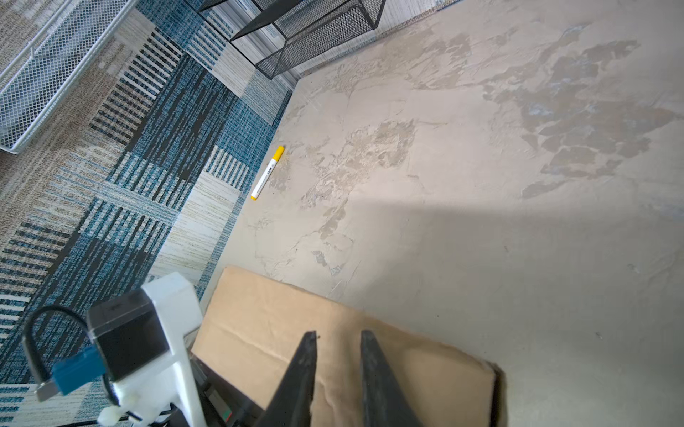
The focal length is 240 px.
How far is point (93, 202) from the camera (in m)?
0.468
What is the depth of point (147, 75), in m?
0.512
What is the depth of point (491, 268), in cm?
23.0
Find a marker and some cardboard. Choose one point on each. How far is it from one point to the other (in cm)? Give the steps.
Marker: pixel (281, 148), depth ≈ 57.9 cm
Cardboard: pixel (262, 313), depth ≈ 12.7 cm
Offset in the image plane ≈ 21.3 cm
Depth offset = 57.9 - 12.7 = 45.2 cm
Total distance = sqrt(offset in the image plane^2 + depth offset^2) = sqrt(21.3^2 + 45.2^2) = 50.0 cm
